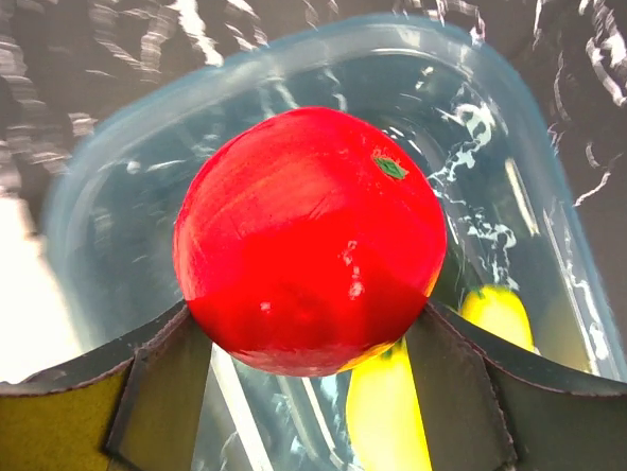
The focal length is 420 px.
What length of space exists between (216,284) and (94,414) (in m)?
0.041

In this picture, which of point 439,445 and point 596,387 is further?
point 439,445

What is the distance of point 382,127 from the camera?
0.269 metres

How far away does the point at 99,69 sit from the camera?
0.935 feet

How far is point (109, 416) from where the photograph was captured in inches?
2.77

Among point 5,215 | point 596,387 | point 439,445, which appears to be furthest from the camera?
point 5,215

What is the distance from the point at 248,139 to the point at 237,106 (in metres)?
0.178

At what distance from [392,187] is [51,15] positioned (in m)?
0.305

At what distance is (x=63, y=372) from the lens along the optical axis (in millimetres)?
76

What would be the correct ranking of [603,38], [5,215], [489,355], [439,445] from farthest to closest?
1. [5,215]
2. [603,38]
3. [439,445]
4. [489,355]

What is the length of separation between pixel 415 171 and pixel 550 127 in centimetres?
19.7

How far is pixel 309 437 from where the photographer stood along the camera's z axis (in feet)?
0.931

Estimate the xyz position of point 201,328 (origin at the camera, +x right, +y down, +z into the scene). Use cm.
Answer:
(-3.2, 2.7, 11.9)

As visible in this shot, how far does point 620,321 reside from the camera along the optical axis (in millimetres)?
264

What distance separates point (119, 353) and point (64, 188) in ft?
0.807

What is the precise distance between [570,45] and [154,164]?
0.913 feet

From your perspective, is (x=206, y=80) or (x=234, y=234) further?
(x=206, y=80)

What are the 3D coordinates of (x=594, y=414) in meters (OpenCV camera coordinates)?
(0.033, 0.021, 0.048)

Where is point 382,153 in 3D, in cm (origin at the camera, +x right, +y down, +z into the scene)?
(1.8, -2.2, 11.1)

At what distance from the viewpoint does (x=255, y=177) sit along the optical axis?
9.9 centimetres

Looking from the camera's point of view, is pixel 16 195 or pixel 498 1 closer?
pixel 498 1

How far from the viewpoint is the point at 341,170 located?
9.9 centimetres

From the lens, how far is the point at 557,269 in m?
0.266
